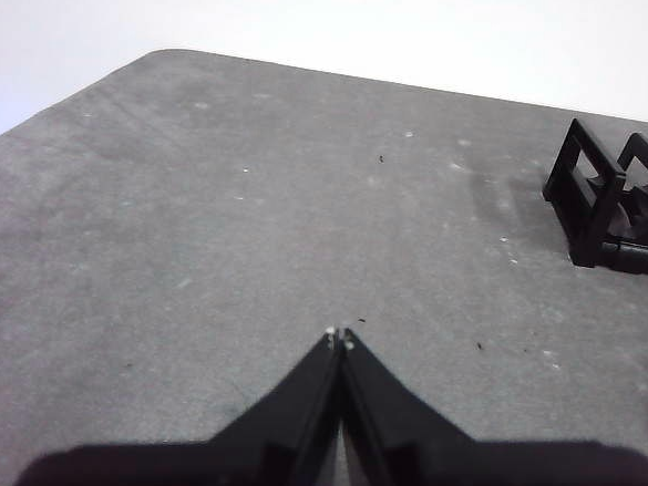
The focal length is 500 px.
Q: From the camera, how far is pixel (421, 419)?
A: approx. 85 mm
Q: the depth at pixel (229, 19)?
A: approx. 723 mm
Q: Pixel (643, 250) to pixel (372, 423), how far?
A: approx. 370 mm
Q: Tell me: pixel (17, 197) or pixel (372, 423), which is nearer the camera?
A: pixel (372, 423)
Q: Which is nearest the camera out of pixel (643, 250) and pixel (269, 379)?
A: pixel (269, 379)
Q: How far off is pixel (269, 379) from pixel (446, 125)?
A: approx. 439 mm
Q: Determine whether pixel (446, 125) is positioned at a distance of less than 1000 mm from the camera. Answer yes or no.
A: yes
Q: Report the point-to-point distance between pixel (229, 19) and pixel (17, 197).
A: approx. 452 mm
